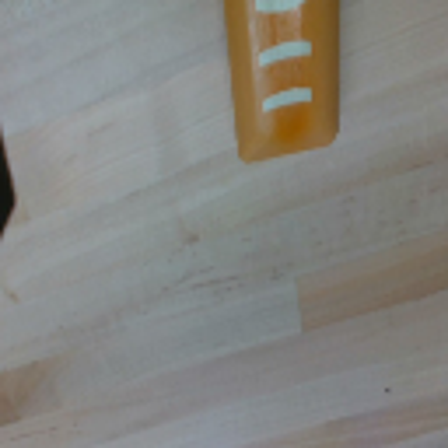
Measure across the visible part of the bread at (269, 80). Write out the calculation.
Real size ≈ 4.3 cm
Opposite edges: (232, 80), (337, 80)
Size in the image = 337 - 232 = 105 px
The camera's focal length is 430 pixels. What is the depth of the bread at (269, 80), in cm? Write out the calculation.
Depth = focal length × real size / size in the image = 430 × 4.3 / 105 = 17.6 cm
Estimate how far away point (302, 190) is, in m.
0.229
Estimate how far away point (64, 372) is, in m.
0.280
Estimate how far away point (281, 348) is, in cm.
27.8
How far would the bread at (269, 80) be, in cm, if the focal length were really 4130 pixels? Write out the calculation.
Depth = focal length × real size / size in the image = 4130 × 4.3 / 105 = 169.1 cm
